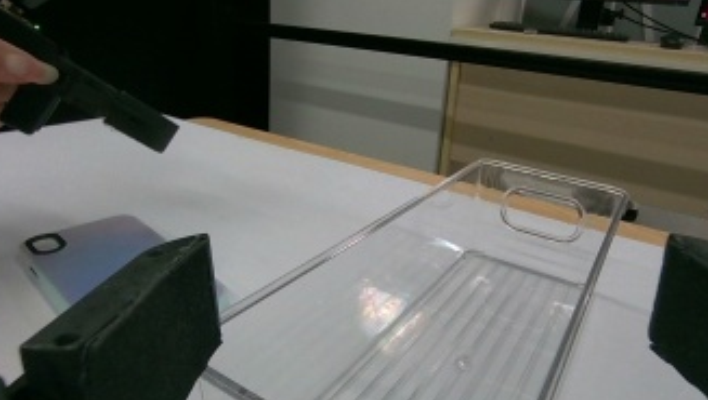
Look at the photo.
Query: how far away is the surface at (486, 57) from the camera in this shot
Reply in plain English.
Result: Along the camera's viewing axis, the surface at (486, 57) is 113.7 centimetres out.
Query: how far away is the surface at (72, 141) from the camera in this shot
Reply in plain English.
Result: Along the camera's viewing axis, the surface at (72, 141) is 56.8 centimetres out.
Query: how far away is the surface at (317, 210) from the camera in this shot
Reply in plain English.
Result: Along the camera's viewing axis, the surface at (317, 210) is 41.2 centimetres out.
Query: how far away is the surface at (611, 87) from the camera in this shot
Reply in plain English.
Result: Along the camera's viewing axis, the surface at (611, 87) is 125.1 centimetres out.
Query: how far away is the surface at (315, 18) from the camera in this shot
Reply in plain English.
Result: Along the camera's viewing axis, the surface at (315, 18) is 171.0 centimetres out.
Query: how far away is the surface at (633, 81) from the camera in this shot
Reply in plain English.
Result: Along the camera's viewing axis, the surface at (633, 81) is 94.3 centimetres out.
